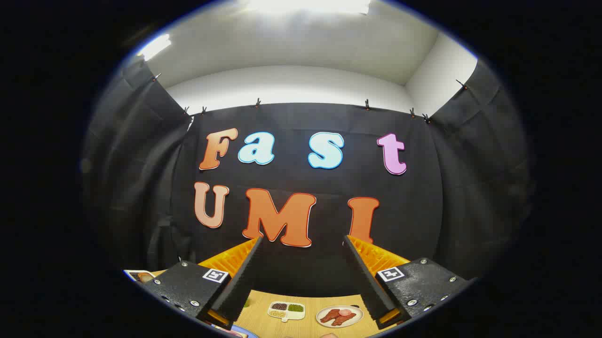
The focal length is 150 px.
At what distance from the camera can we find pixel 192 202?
85.7 cm

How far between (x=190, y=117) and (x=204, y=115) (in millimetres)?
185

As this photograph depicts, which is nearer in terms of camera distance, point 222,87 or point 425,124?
point 425,124

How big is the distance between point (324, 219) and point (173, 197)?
111.8 cm

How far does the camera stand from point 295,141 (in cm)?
85.0

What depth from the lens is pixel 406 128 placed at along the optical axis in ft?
2.749

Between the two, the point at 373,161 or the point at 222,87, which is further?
the point at 222,87

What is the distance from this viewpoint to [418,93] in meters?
1.749

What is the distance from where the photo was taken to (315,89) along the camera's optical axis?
180.3cm

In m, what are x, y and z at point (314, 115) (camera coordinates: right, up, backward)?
(0.059, 0.427, -0.899)

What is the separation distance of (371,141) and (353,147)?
131 mm

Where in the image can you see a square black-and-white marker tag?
(216, 275)

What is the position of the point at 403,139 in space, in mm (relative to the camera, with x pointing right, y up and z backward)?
(626, 259, -811)

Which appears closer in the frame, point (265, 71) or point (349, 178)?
point (349, 178)

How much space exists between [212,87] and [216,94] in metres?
0.317

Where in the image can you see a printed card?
(138,276)

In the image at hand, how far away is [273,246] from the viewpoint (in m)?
0.697

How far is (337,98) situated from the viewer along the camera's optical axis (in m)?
1.783

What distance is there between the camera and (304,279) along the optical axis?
631 mm
